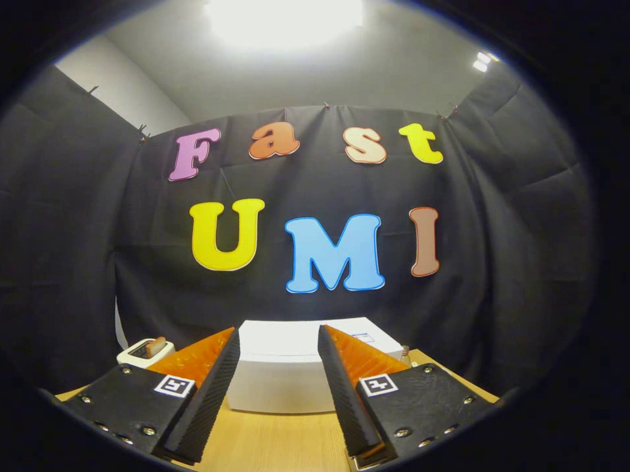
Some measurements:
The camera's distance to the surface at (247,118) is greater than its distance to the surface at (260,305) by 22.3 centimeters.
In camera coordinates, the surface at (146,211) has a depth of 76.3 centimeters.
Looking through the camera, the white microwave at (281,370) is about 36.4 centimeters away.
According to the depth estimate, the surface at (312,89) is 185.3 centimeters from the camera.
